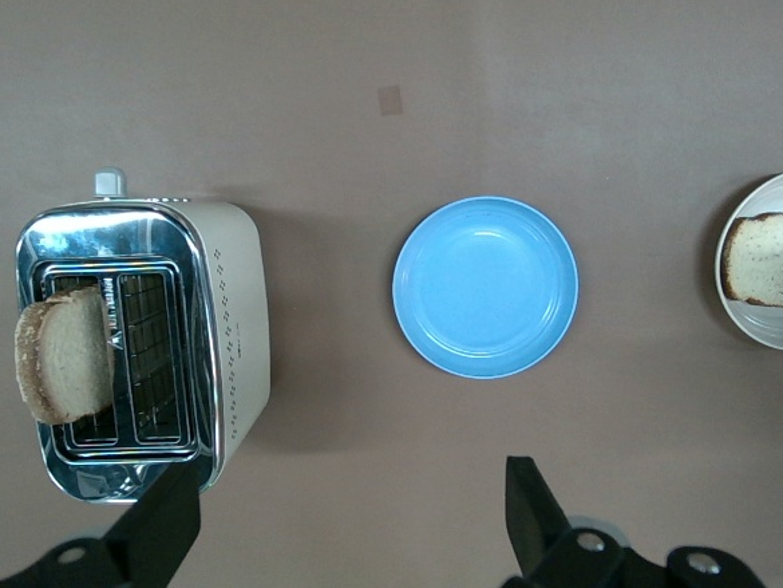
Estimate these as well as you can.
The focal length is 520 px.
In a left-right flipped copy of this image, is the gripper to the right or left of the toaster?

left

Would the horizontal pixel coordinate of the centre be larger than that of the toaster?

yes

